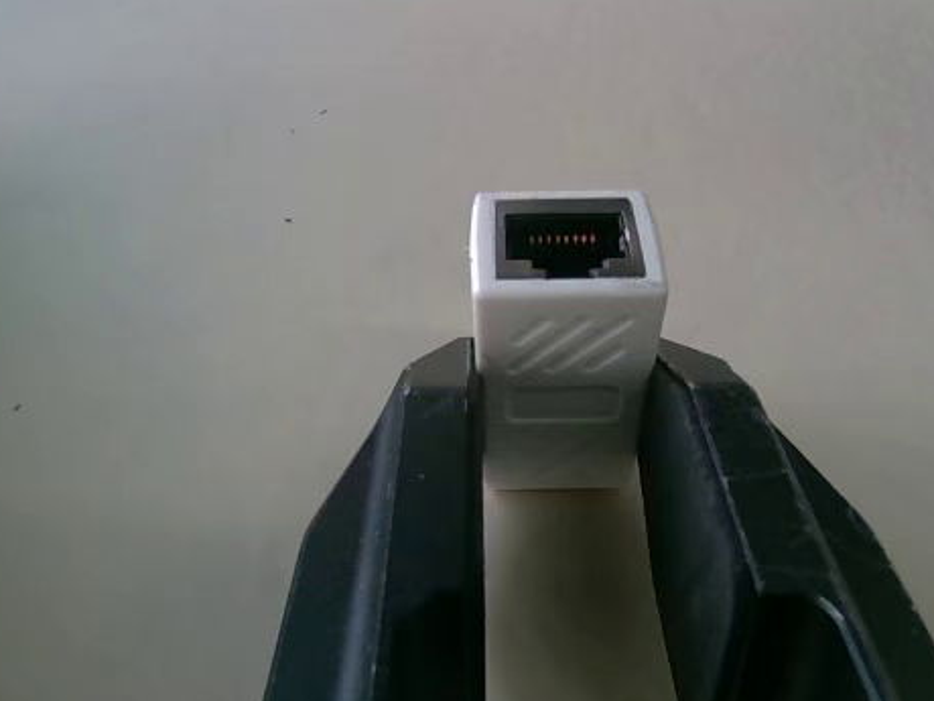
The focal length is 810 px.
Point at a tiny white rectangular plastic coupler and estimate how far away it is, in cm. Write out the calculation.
Pixel: (565, 324)
Edge pixels: (477, 343), (661, 337)
Size in the image = sqrt((661 - 477)^2 + (343 - 337)^2) = 184 px
Real size: about 2.0 cm
Distance from the camera = focal length * real size / size in the image = 810 * 2.0 / 184 = 8.8 cm
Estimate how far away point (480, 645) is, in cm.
6.4
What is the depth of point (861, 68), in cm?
19.5
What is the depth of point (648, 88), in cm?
18.7
